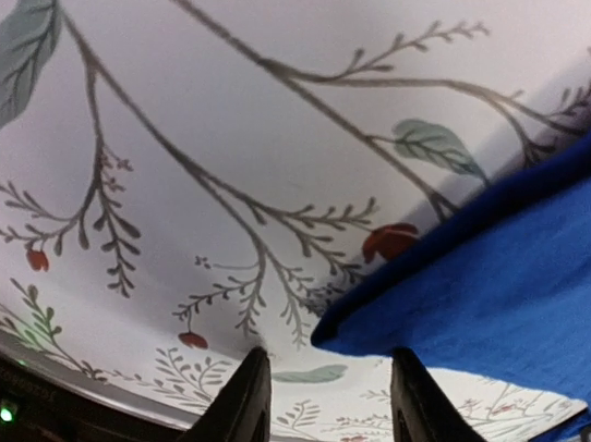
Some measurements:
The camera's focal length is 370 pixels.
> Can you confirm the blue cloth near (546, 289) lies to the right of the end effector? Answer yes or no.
Yes
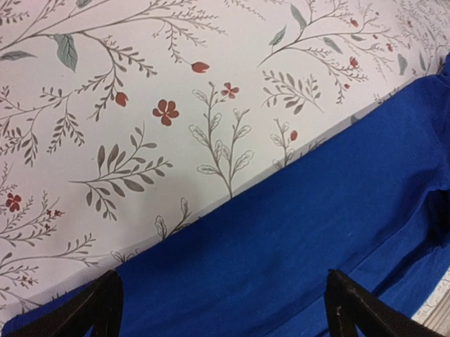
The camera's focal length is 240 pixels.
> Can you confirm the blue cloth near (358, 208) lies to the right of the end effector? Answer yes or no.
Yes
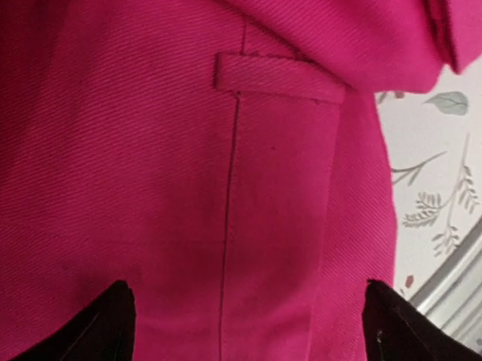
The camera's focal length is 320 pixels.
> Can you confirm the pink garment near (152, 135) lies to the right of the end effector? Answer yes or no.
No
